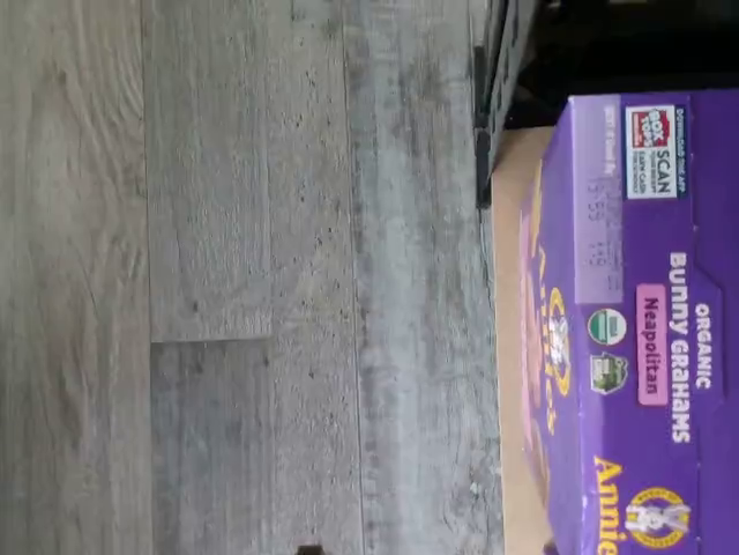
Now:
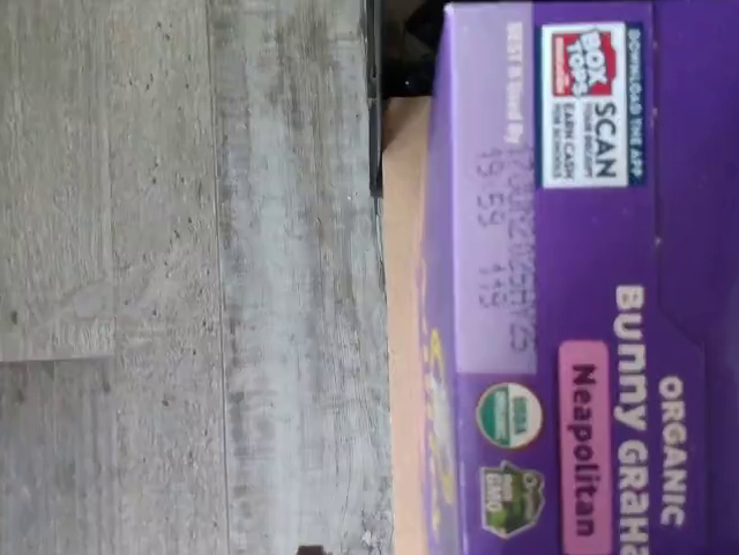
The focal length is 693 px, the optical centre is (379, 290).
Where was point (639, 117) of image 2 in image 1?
[683, 158]
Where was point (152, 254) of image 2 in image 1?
[301, 257]
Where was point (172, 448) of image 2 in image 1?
[317, 410]
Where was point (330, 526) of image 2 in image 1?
[443, 477]
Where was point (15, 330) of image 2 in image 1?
[196, 316]
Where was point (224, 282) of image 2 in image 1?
[357, 279]
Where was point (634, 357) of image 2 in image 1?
[680, 294]
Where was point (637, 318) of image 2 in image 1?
[683, 271]
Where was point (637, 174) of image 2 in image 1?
[682, 190]
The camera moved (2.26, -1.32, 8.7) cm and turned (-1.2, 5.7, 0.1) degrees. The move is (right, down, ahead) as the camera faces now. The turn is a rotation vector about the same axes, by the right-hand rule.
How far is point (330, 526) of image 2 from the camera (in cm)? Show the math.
Same point in image 1: (443, 477)
Lens distortion: small
Without the rotation = (443, 477) rotated by (1.2, -5.7, -0.1) degrees = (374, 461)
Parallax in y = 461 − 526 = -65 px
Pixels from centre = 461 − 290 = 171 px
Depth = (focal length × move down − pixels from centre × move ahead) ÷ parallax = (693 × (-1.32) − 171 × 8.7) ÷ (-65) = (-914.76 − 1487.7) ÷ (-65) = -2402.46 ÷ (-65) = 37.0 cm
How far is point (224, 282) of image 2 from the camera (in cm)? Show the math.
Same point in image 1: (357, 279)
Lens distortion: small
Without the rotation = (357, 279) rotated by (1.2, -5.7, -0.1) degrees = (287, 264)
Parallax in x = 287 − 224 = 63 px
Pixels from centre = 287 − 379 = -92 px
Depth = (focal length × move right − pixels from centre × move ahead) ÷ parallax = (693 × 2.26 − (-92) × 8.7) ÷ 63 = (1566.18 − (-800.4)) ÷ 63 = 2366.58 ÷ 63 = 37.6 cm
